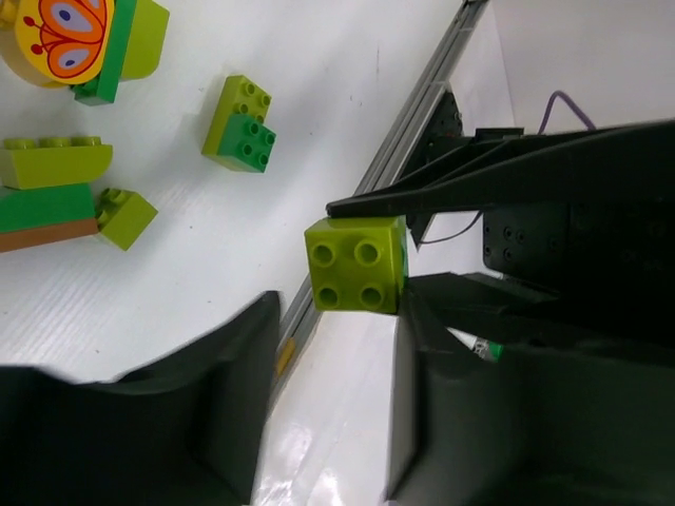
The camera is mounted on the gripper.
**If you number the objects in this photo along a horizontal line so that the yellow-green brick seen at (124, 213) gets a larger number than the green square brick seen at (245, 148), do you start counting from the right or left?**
Right

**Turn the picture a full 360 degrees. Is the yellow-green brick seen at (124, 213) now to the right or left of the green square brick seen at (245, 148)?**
Left

